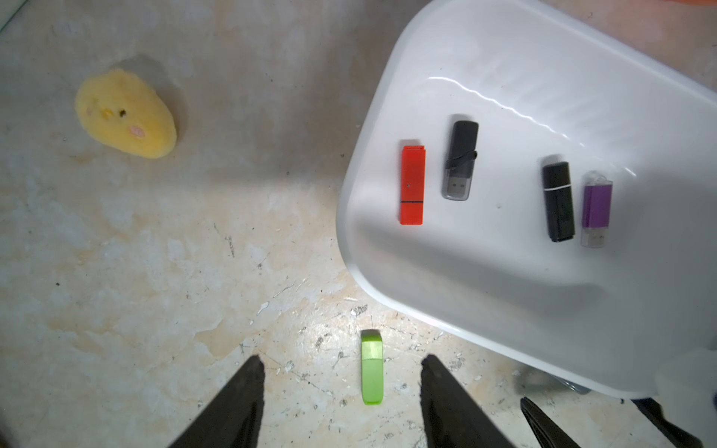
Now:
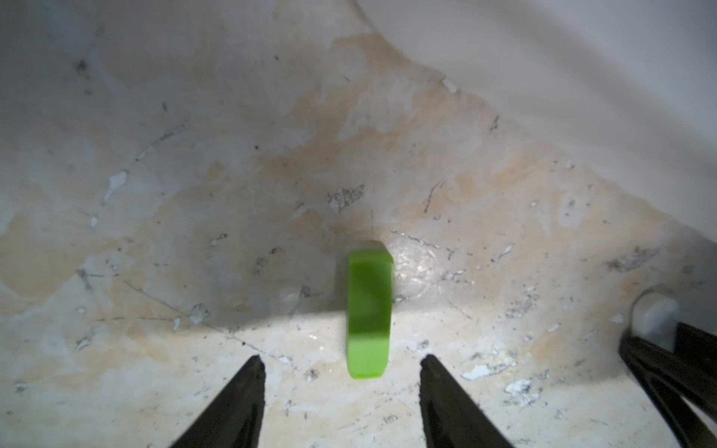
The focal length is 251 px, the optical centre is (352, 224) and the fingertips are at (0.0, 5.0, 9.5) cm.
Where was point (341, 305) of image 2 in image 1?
[358, 362]
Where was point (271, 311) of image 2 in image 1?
[323, 365]
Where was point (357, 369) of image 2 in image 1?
[368, 398]
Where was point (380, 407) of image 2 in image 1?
[382, 426]
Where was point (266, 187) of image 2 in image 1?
[324, 306]
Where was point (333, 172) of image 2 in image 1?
[354, 299]
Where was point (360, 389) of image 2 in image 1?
[370, 413]
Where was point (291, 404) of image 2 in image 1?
[332, 422]
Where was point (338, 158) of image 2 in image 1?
[356, 294]
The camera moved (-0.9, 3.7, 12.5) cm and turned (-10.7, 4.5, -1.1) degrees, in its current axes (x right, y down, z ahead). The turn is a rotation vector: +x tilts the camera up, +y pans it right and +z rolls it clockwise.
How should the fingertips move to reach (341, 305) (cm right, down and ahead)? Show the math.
In image 1: (358, 362)
Lens distortion: small
Without the rotation = (358, 362) rotated by (10.7, -4.5, 1.1) degrees = (336, 306)
Parallax in x = 336 − 341 = -5 px, too small to triangulate
Depth ≈ 11.1 cm
Right of the camera ≈ -0.5 cm
Down from the camera ≈ 3.4 cm
Offset = (right, down, depth) − fingertips = (-0.5, 3.4, 11.1) − (0.0, 5.0, 9.5) = (-0.5, -1.6, 1.6) cm
Between the fingers? no
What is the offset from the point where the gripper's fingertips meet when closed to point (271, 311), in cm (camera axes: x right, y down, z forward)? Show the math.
In image 1: (323, 365)
Lens distortion: small
Without the rotation = (323, 365) rotated by (10.7, -4.5, 1.1) degrees = (304, 309)
Parallax in x = 304 − 271 = 33 px
Pixels from centre = 304 − 352 = -48 px
Depth = (focal length × move right − pixels from centre × move ahead) / parallax = (251 × (-0.9) − (-48) × 12.5) / 33 = (-225.9 − (-600)) / 33 = 374.1 / 33 = 11.3 cm
Right of the camera ≈ -3.6 cm
Down from the camera ≈ 3.7 cm
Offset = (right, down, depth) − fingertips = (-3.6, 3.7, 11.3) − (0.0, 5.0, 9.5) = (-3.6, -1.3, 1.8) cm
Between the fingers? no
